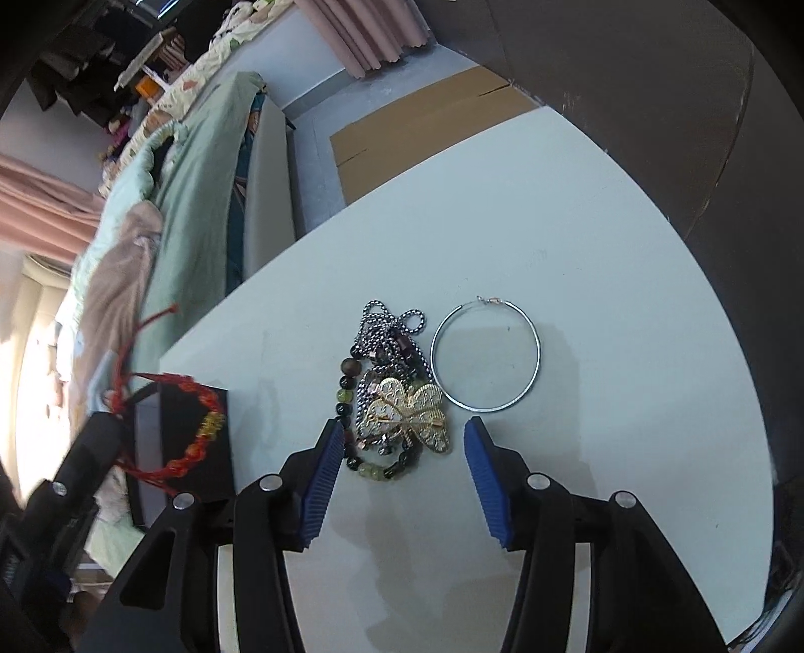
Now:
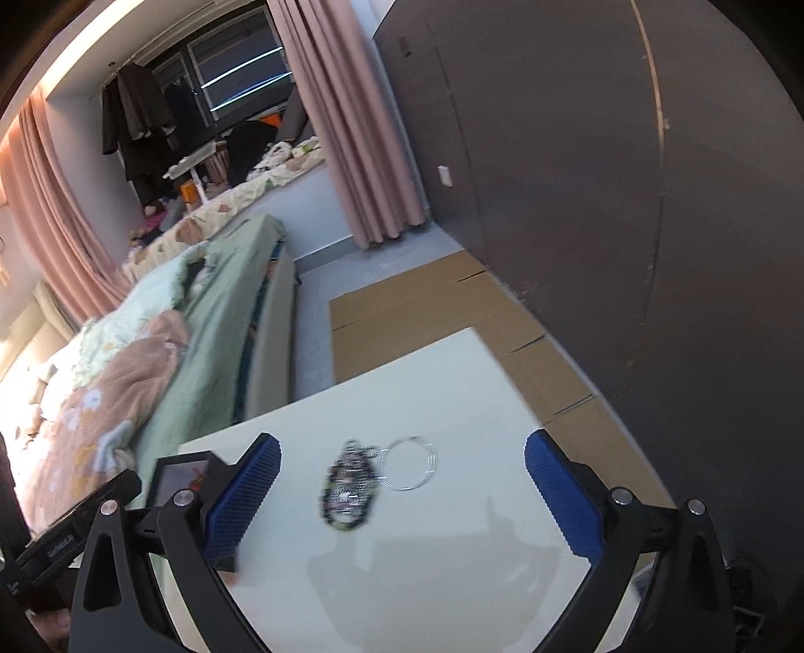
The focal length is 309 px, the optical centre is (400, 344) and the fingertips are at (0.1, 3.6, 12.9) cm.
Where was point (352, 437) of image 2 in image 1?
[373, 299]
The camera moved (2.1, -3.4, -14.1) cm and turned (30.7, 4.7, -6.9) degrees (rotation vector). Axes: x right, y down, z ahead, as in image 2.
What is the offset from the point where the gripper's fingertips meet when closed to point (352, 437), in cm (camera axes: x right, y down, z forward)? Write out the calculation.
In image 1: (373, 299)
Lens distortion: too large to triangulate
Depth ~ 29.6 cm
Right of the camera ~ -4.9 cm
Down from the camera ~ 9.4 cm
Offset = (right, down, depth) - fingertips = (-4.9, 9.4, 29.6) - (0.1, 3.6, 12.9) = (-5.0, 5.8, 16.7) cm
Is that point where the fingertips would close? no
